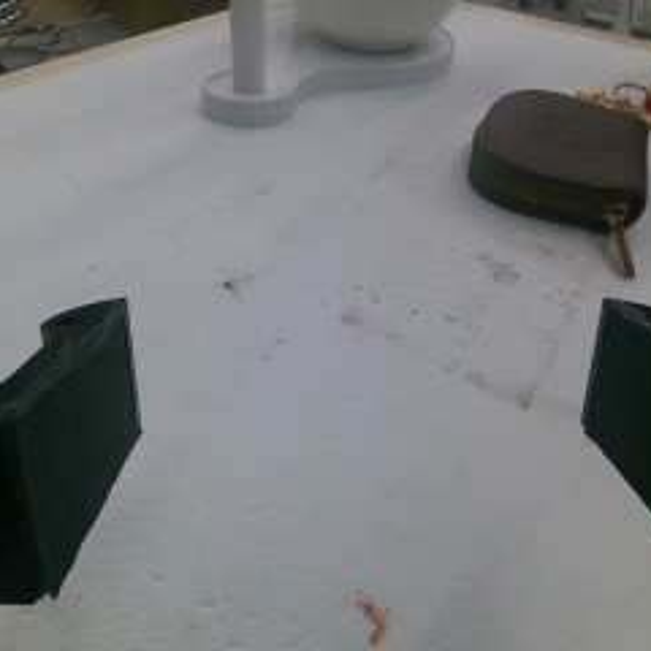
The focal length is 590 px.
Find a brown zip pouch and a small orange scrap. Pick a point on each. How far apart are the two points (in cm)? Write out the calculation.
Brown zip pouch: at (560, 161), depth ≈ 28.3 cm
Small orange scrap: at (367, 606), depth ≈ 14.6 cm
Gap across the image ≈ 18.3 cm
Depth gap = 28.3 − 14.6 = 13.7 cm
Straight-line distance = √(gap across the image² + depth gap²) = √(18.3² + 13.7²) = 22.9 cm
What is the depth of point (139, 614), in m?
0.14
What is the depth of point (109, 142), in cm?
32.9
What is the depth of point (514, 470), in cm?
17.9
